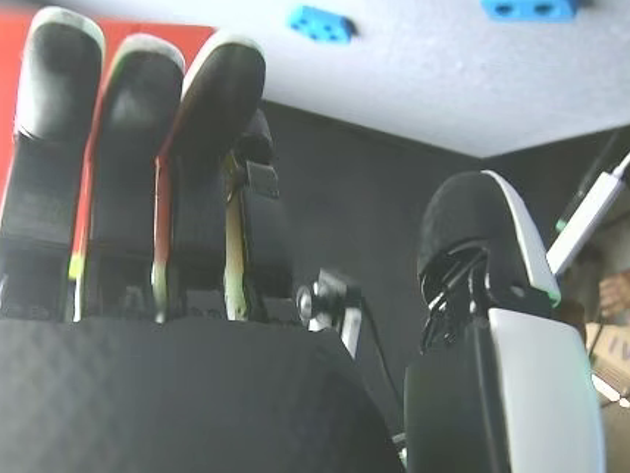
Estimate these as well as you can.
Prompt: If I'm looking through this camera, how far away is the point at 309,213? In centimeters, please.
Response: 83.7 centimetres

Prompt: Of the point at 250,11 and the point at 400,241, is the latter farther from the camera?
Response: yes

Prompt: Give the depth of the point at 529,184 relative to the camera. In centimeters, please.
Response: 85.9 centimetres

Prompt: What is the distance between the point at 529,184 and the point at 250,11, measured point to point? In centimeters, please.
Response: 61.1 centimetres

